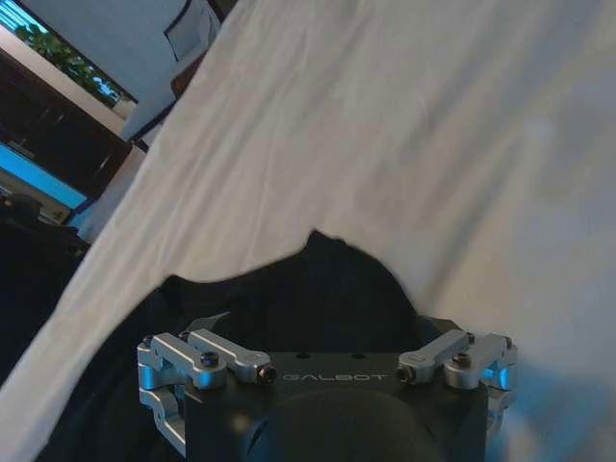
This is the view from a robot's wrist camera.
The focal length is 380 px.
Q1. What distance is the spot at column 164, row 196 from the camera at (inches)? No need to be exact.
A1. 24 in

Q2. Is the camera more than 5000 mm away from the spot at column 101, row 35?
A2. No

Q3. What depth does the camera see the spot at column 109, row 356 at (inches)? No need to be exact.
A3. 14 in

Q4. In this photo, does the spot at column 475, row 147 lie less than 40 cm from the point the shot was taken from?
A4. Yes

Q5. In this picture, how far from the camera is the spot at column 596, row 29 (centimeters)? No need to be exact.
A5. 23 cm

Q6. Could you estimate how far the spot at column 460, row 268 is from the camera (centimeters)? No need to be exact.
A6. 20 cm

